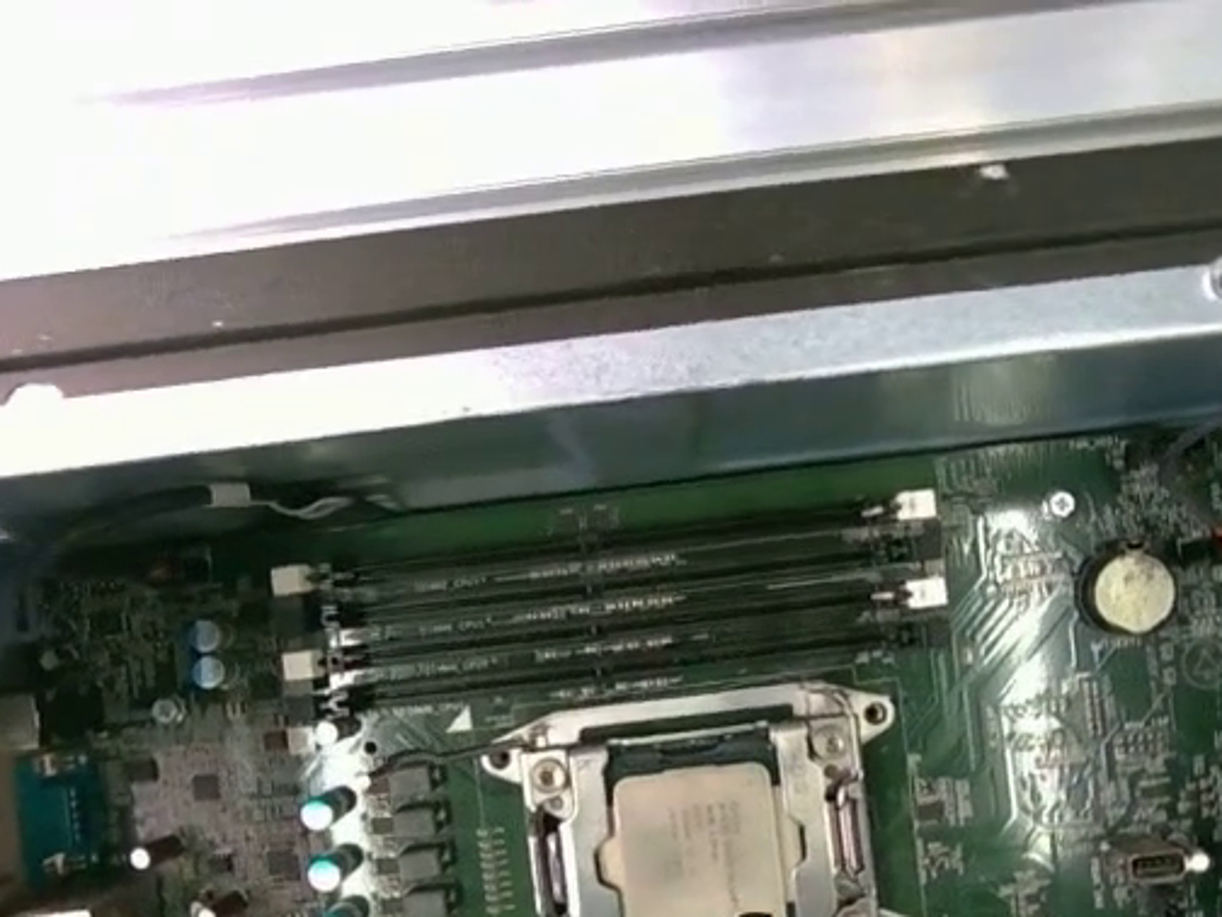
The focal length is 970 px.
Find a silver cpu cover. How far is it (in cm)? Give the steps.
Location: (694, 811)
Endpoints: (534, 871), (869, 834)
Size in the image = sqrt((869 - 534)^2 + (871 - 834)^2) = 337 px
Real size ≈ 8.2 cm
Depth = focal length * real size / size in the image = 970 * 8.2 / 337 = 23.6 cm
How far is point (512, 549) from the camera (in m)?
0.239
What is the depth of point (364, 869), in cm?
24.0
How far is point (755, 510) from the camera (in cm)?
23.9
